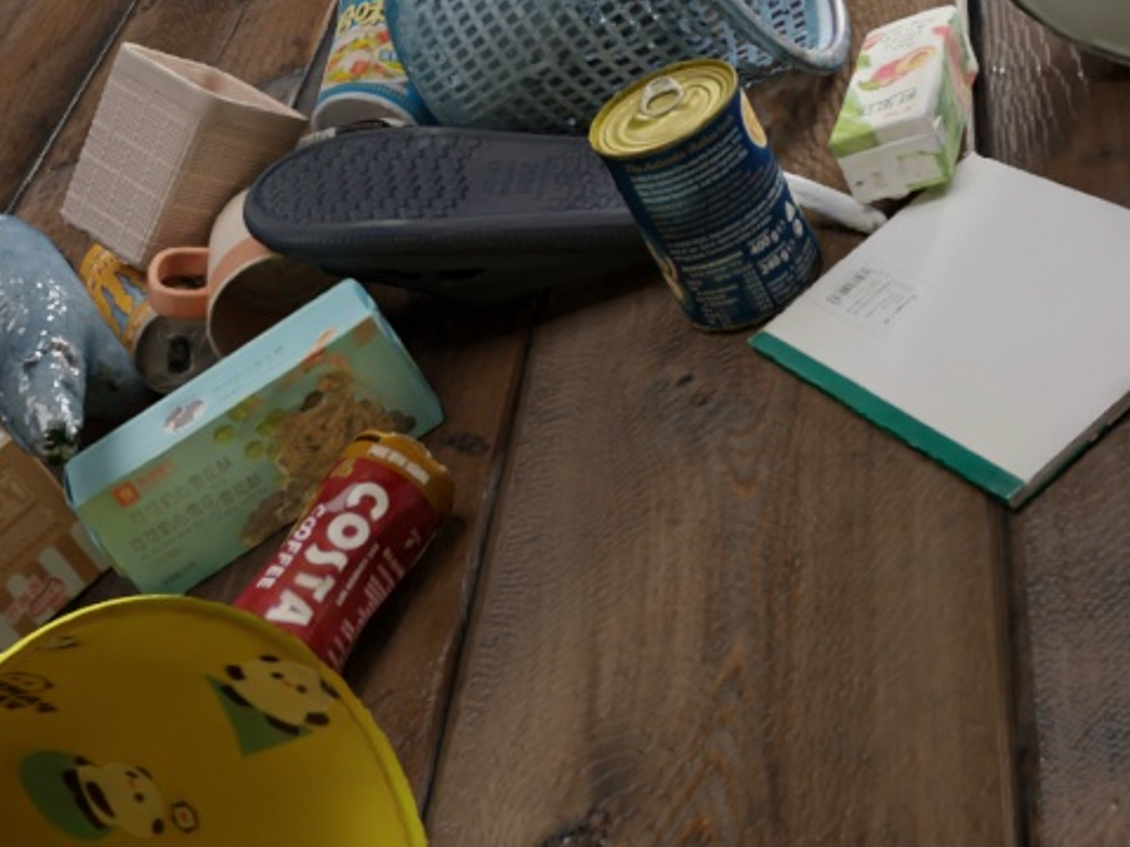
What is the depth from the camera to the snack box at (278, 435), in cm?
107.7
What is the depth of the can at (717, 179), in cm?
103.3
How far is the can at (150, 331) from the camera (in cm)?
127.3
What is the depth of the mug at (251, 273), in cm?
119.5
